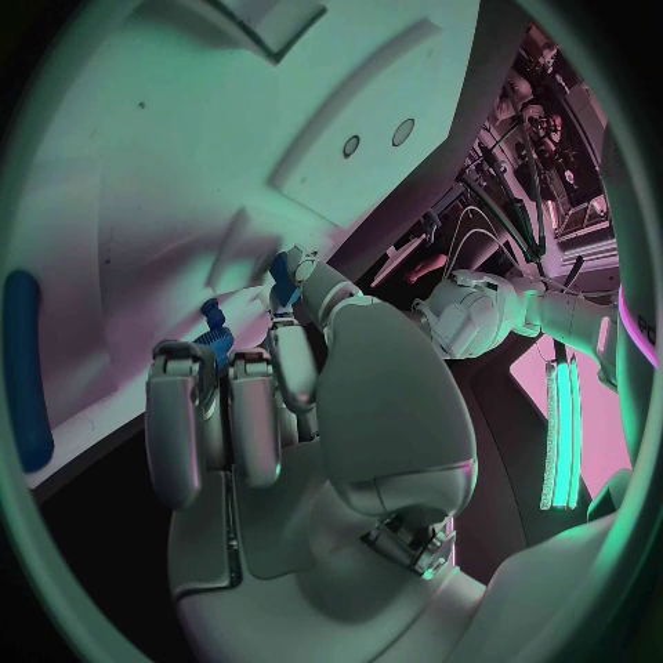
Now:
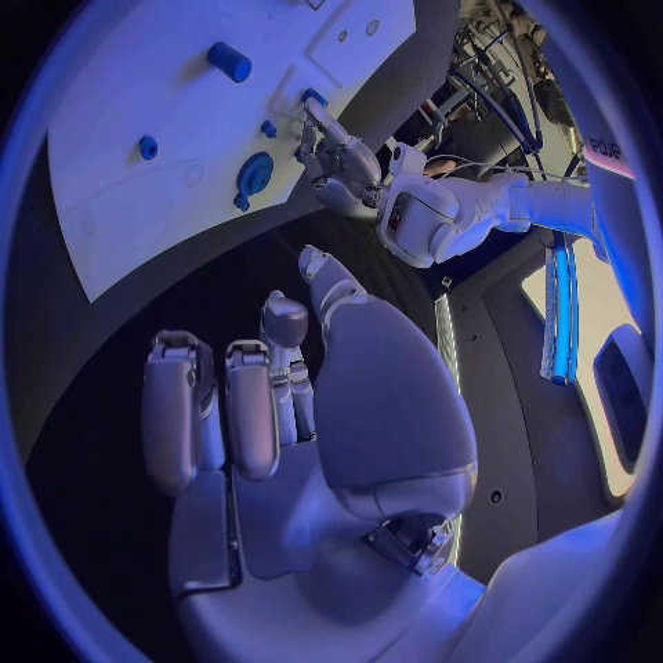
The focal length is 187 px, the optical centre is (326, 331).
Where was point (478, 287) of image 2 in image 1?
[465, 377]
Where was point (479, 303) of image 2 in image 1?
[467, 394]
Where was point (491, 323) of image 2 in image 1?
[479, 416]
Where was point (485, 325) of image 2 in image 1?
[474, 418]
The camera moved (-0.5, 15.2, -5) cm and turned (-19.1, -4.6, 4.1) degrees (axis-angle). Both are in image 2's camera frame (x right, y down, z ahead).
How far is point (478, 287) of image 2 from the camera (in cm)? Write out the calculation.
Match in image 1: (465, 377)
Lens distortion: too large to triangulate
Estimated depth ≈ 196.7 cm
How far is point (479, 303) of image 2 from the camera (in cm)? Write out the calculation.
Match in image 1: (467, 394)
Lens distortion: too large to triangulate
Estimated depth ≈ 179.6 cm
